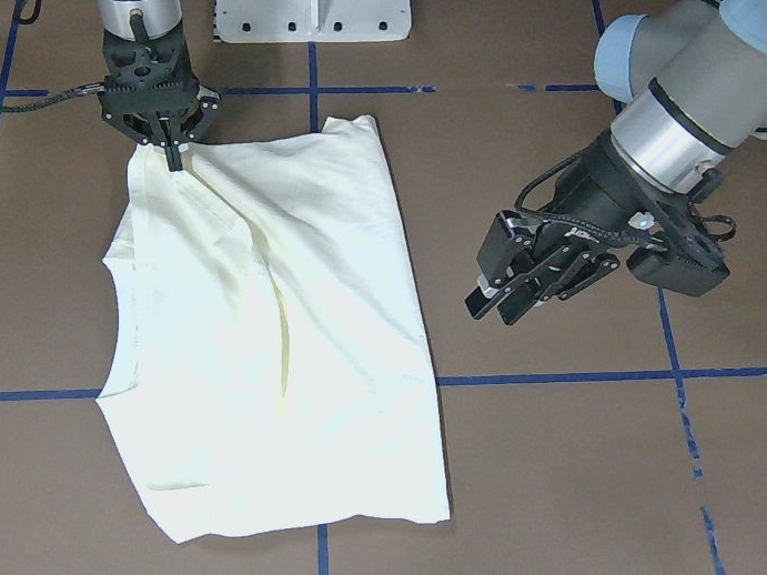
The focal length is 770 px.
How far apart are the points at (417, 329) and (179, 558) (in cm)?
34.0
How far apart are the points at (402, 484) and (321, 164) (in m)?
0.391
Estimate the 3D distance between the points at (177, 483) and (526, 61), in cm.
69.5
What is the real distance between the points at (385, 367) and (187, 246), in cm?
26.6
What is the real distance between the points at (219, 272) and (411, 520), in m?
0.345
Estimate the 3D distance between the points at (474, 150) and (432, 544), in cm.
48.1
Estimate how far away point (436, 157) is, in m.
0.967
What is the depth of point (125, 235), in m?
0.888
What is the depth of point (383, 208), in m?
0.912
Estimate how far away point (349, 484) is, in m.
0.765
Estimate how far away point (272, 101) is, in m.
0.990
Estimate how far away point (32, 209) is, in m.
0.905
